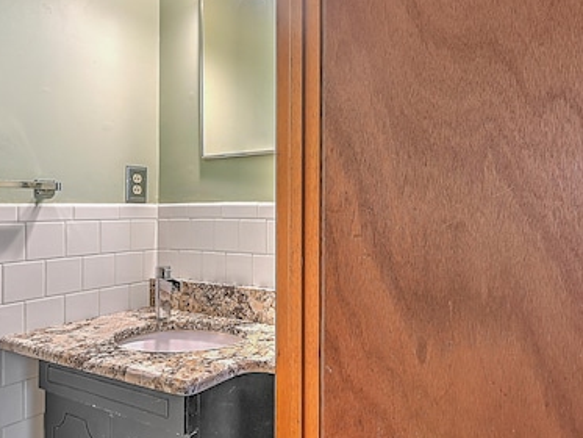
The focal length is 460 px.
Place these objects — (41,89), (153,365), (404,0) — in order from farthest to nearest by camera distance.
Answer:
(41,89), (153,365), (404,0)

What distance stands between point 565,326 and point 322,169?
1.33 ft

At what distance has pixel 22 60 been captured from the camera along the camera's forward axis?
137cm

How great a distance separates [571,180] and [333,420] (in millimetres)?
462

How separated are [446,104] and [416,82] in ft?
0.16

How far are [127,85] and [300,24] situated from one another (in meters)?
1.14

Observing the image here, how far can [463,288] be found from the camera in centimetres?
60

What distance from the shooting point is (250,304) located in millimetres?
1425

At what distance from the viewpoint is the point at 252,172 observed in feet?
4.77

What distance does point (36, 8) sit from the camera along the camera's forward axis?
1394mm

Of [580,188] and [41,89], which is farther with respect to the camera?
[41,89]

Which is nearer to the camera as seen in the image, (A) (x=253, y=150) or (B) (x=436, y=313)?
(B) (x=436, y=313)

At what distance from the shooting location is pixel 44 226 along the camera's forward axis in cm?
140

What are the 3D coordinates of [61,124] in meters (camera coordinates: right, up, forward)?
(-0.66, 0.28, 1.45)

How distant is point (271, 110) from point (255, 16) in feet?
0.99

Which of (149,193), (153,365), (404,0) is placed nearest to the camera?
(404,0)

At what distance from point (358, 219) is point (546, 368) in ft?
1.11

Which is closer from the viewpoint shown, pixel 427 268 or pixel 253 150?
pixel 427 268

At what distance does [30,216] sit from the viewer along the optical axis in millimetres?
1376

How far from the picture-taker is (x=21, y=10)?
136 centimetres

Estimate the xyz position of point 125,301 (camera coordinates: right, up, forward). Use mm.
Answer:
(-528, -267, 1594)

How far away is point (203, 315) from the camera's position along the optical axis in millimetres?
1519

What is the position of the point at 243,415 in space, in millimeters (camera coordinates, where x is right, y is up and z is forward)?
(-102, -446, 1075)
